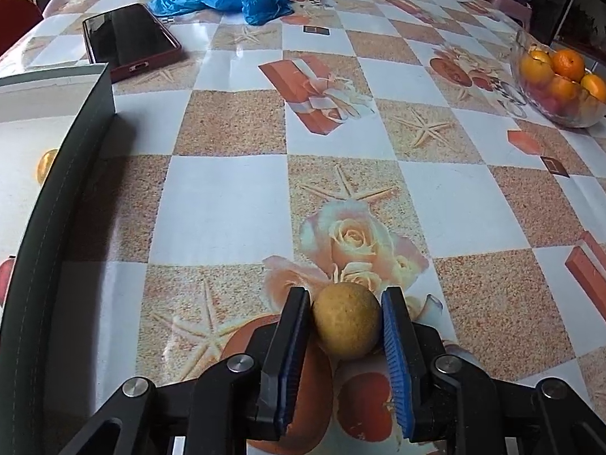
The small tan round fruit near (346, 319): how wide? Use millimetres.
Approximately 20 millimetres.
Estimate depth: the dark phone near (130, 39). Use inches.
I'd estimate 9 inches.
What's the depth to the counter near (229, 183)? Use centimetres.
The camera is 16 centimetres from the counter near (229, 183).
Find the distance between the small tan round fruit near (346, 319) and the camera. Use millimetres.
It's about 102 millimetres away.
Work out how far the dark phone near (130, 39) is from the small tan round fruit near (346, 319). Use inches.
Roughly 11 inches in a straight line.
